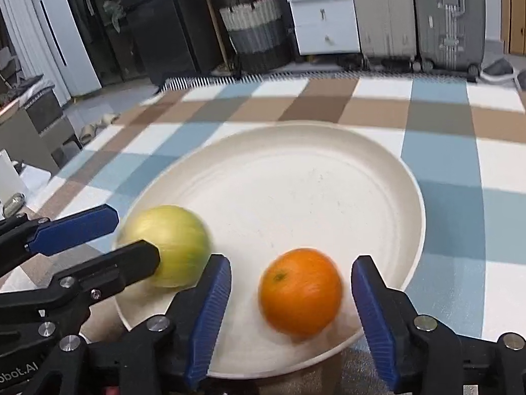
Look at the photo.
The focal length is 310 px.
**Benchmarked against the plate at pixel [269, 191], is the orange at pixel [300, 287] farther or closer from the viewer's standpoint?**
closer

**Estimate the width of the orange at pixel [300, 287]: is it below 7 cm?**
Yes.

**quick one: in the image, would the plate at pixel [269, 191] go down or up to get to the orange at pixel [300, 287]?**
down

